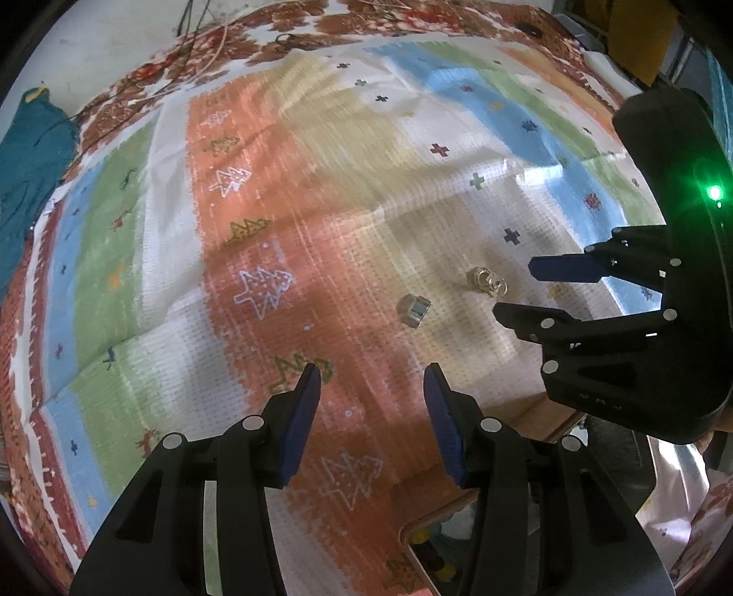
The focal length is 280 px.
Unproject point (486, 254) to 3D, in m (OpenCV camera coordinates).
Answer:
(0.087, -0.036, 0.199)

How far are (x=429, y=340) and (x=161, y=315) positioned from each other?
195 mm

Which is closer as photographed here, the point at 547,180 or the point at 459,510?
the point at 459,510

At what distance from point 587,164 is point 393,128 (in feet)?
0.831

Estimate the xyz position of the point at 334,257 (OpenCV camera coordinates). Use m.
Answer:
(-0.026, -0.032, 0.196)

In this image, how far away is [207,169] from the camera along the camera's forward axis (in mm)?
228

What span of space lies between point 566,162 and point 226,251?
360 millimetres

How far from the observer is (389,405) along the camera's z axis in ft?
0.535

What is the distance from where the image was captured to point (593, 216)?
0.217 meters

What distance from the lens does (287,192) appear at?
0.219m

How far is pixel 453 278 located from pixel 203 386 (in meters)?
0.188

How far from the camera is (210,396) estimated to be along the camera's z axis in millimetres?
155

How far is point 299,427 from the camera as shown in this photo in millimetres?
88

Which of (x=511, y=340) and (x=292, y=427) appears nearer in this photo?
(x=292, y=427)

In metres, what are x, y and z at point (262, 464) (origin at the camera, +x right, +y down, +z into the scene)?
(-0.030, 0.045, 0.065)

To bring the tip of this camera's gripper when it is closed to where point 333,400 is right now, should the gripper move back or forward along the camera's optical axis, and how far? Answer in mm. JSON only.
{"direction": "forward", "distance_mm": 32}

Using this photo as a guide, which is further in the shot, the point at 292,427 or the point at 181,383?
the point at 181,383

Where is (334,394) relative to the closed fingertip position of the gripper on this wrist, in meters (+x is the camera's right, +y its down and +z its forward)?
(-0.022, 0.021, 0.033)

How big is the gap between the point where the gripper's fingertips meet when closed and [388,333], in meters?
0.052

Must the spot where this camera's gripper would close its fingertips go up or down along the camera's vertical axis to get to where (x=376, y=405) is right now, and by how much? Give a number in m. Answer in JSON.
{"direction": "down", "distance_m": 0.028}

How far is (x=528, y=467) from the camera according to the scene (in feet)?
0.205

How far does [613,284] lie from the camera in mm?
194

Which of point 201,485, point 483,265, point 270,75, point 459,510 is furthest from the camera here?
point 270,75

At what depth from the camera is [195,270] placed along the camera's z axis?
0.190 metres

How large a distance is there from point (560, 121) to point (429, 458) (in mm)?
465

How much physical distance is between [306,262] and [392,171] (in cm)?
11.0

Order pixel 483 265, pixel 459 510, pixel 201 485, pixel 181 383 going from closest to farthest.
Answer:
pixel 201 485 < pixel 459 510 < pixel 181 383 < pixel 483 265
